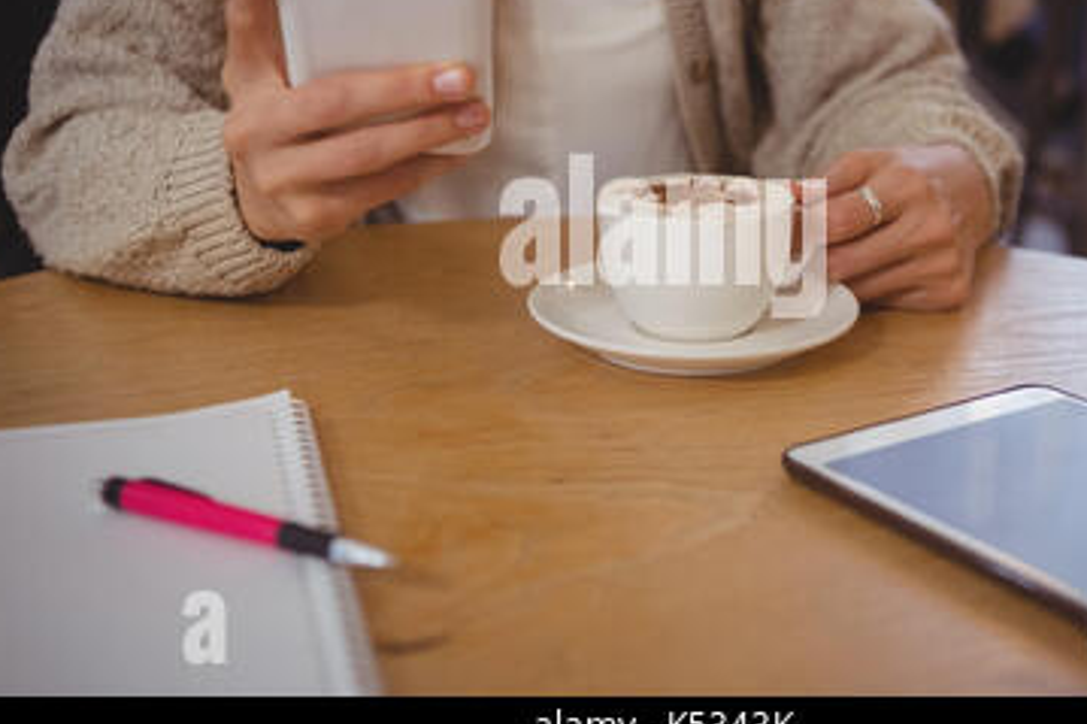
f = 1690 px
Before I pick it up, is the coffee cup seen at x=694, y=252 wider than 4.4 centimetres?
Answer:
yes
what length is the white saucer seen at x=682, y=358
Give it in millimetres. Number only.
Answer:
139
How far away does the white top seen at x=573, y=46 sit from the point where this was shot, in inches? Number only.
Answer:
44.3
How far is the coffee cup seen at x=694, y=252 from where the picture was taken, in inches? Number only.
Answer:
29.0
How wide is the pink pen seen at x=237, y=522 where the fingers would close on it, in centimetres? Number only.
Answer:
1.0
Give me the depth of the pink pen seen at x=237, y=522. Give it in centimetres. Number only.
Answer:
60.3
